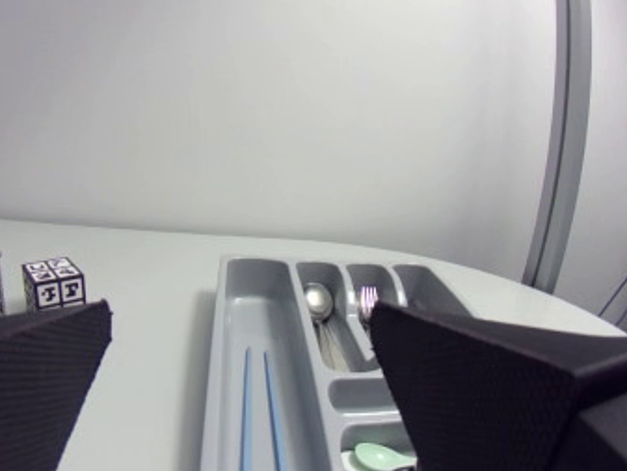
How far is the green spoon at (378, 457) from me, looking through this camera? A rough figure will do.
278 mm.

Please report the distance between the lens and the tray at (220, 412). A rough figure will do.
283 mm.

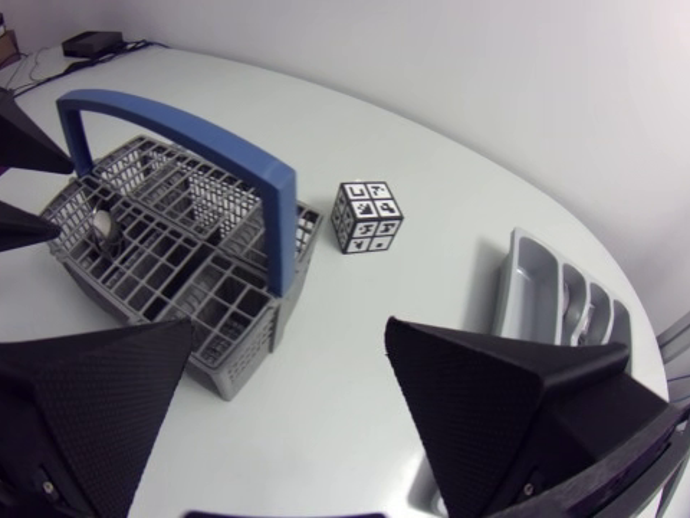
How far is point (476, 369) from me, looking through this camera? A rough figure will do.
61 mm.

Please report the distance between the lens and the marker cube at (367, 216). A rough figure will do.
349 mm.

